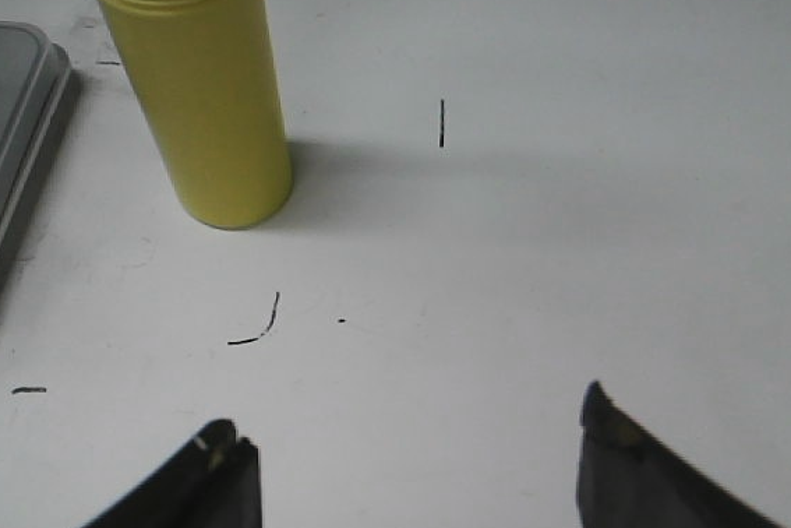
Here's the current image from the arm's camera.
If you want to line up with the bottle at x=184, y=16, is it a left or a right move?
left
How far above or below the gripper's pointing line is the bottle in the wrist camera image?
71mm up
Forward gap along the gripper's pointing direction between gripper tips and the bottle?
roughly 168mm
